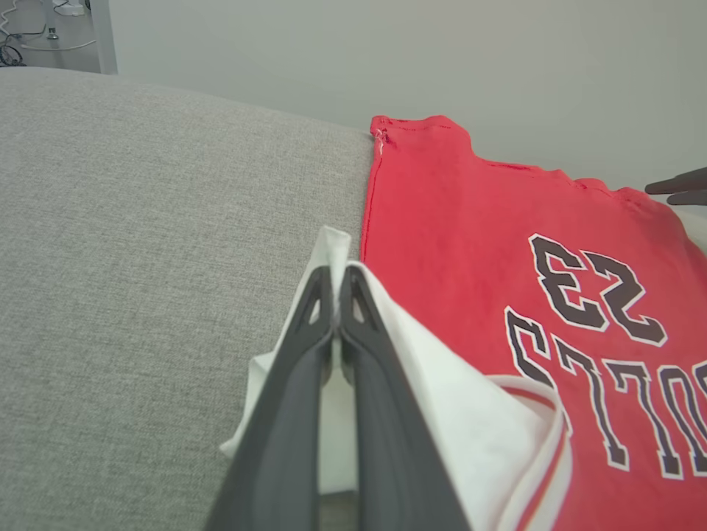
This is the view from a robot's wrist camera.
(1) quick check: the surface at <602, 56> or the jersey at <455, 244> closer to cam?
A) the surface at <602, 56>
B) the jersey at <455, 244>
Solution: B
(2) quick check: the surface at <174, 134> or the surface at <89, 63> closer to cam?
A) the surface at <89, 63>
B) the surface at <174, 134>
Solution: B
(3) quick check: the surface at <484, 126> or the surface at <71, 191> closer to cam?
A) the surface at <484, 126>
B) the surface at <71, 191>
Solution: B
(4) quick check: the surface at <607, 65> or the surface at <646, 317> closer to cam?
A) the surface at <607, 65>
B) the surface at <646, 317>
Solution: B
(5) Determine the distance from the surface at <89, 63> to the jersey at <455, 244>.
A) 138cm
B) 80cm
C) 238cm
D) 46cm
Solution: A
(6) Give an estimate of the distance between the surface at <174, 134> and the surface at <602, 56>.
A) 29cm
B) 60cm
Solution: B
